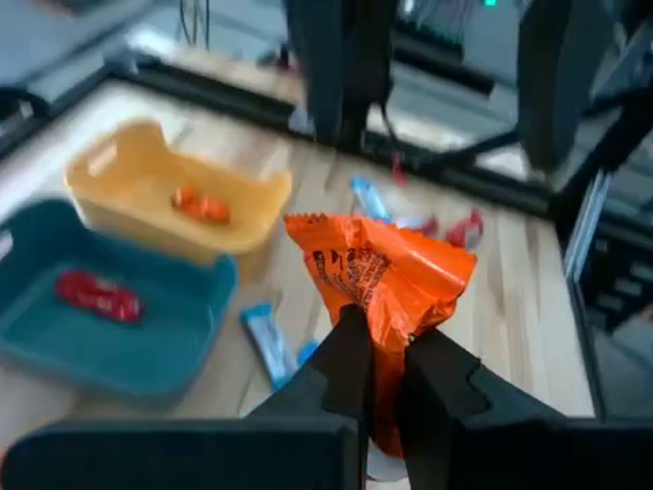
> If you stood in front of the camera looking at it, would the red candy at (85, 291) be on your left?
no
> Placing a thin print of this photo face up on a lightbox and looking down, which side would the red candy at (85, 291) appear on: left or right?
left
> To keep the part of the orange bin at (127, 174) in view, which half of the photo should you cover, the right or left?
right
